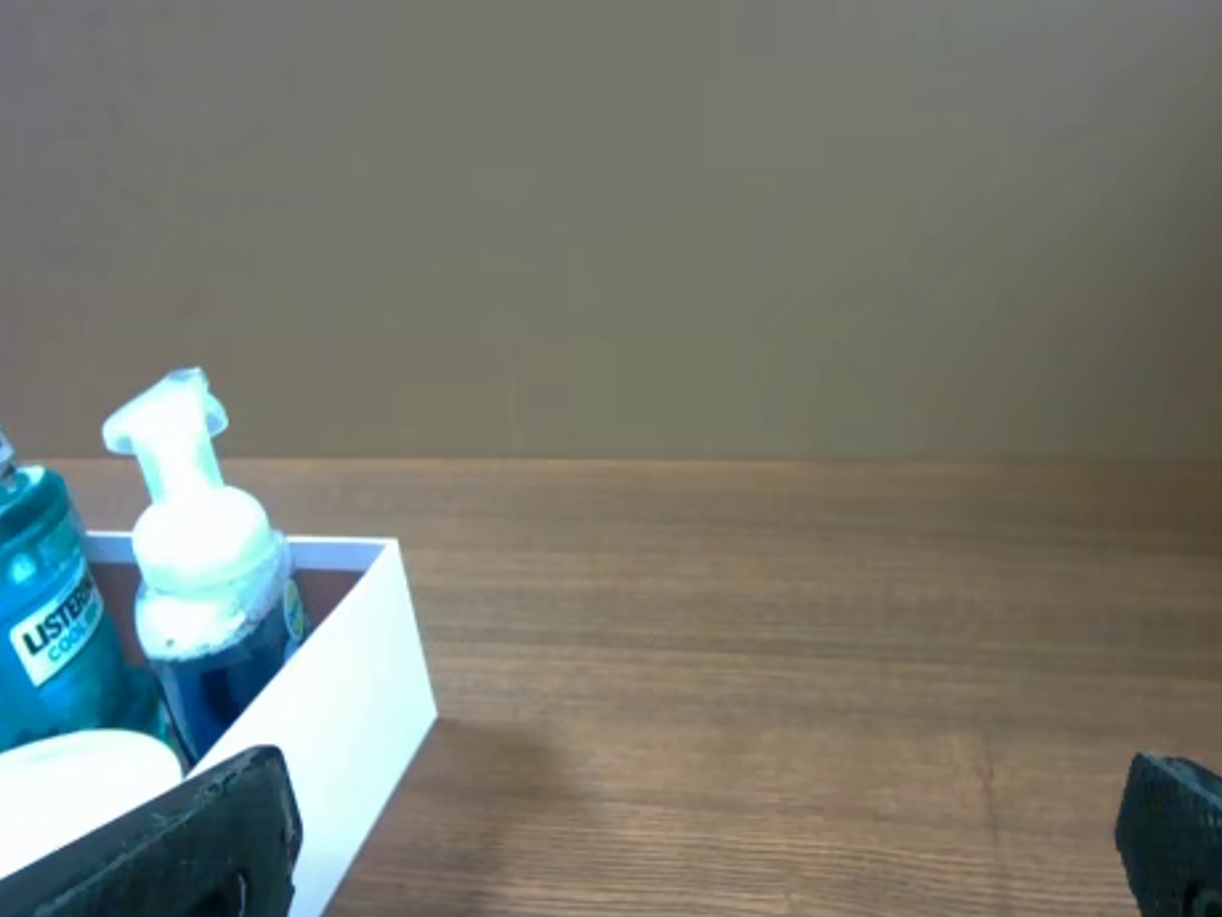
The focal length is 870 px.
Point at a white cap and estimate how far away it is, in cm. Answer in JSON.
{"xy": [203, 543], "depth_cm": 29.3}
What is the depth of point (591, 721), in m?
0.388
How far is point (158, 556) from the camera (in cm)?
29.0
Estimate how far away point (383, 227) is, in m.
0.585
